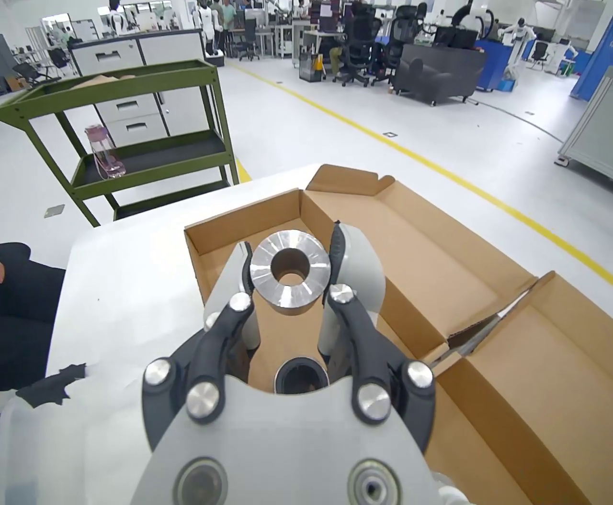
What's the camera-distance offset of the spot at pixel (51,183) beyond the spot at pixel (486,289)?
I'd say 1.40 metres.
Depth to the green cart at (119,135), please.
Roughly 1.51 metres from the viewpoint.
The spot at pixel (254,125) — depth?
That's 2.42 metres.
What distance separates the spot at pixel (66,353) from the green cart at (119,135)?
approx 1.74 metres
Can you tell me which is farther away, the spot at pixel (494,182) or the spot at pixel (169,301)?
The spot at pixel (494,182) is further away.
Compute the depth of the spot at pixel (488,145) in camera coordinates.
2.01 metres or so.
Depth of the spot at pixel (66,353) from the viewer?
Depth: 0.30 metres.
